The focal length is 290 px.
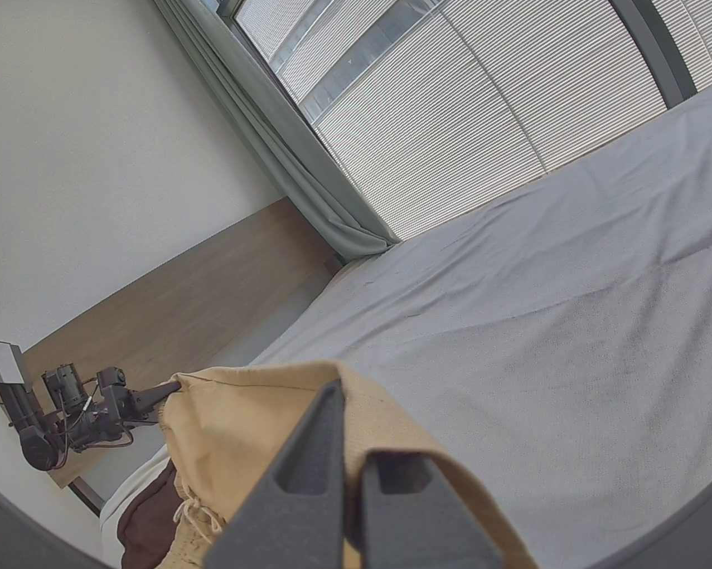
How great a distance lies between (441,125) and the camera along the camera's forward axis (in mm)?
1006

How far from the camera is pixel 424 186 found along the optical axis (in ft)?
3.869

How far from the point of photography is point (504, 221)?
75.3 centimetres

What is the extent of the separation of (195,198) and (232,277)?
15.96 inches

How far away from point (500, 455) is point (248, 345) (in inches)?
40.20

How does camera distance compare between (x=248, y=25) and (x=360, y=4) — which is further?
(x=248, y=25)

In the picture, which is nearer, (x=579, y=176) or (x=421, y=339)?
(x=421, y=339)

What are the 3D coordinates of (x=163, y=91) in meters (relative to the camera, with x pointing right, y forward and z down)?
(-1.006, 1.090, -0.953)

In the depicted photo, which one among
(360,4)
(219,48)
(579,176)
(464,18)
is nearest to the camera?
(579,176)

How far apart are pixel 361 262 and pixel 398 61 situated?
2.945 ft

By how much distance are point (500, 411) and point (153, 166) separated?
1.425 m

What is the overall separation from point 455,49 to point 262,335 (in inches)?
53.40

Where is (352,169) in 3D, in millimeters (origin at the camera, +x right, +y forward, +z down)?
(-18, 1297, -544)

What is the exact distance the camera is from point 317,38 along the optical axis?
101.1 cm

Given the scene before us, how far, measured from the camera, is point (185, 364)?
919 millimetres

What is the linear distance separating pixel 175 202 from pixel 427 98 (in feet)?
3.752

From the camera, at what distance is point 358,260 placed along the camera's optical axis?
138.7 cm

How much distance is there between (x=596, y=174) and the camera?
577 millimetres

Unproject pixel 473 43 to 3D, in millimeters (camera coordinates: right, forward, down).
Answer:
(442, 777, -855)

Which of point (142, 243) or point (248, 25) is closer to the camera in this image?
point (142, 243)

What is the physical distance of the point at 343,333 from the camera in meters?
0.784

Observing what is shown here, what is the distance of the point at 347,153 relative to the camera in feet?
4.166

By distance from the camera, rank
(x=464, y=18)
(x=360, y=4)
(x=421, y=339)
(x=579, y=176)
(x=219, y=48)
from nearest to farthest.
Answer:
(x=421, y=339), (x=579, y=176), (x=464, y=18), (x=360, y=4), (x=219, y=48)
